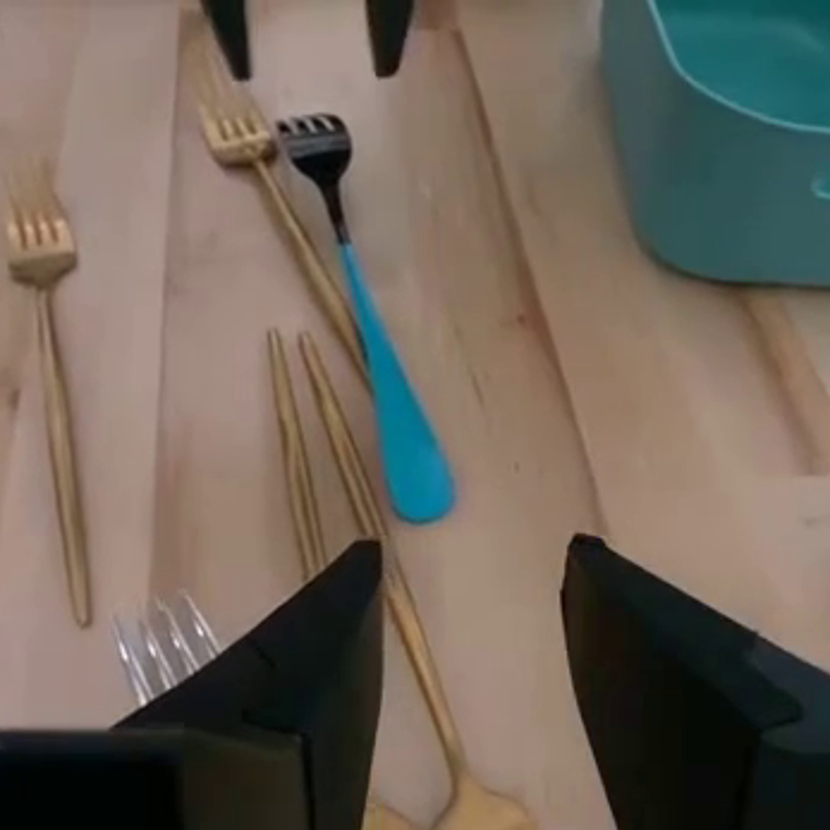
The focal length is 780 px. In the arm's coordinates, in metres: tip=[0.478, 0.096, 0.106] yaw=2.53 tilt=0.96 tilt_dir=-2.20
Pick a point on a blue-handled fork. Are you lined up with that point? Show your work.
Blue-handled fork: pixel (379, 386)
Going straight down, the gripper lands at: (438, 750)
Offset right in the picture ~ -0.018 m
Offset up in the picture ~ 0.113 m
Picture right, in the arm's axes = (cos(yaw), sin(yaw)) = (cos(2.53), sin(2.53)) = (-0.819, 0.574)
Picture up, in the arm's axes = (-sin(yaw), cos(yaw)) = (-0.574, -0.819)
Move = offset right * picture right + offset up * picture up = -0.018 * (-0.819, 0.574) + 0.113 * (-0.574, -0.819) = (-0.050, -0.103) m
Goal = tip + move = (0.478, 0.096) + (-0.050, -0.103) = (0.428, -0.007) m
Distance to move = sqrt((-0.050)**2 + (-0.103)**2) = 0.114 m
Lined up (within 0.02 m)? 0.114 >= 0.02, so no
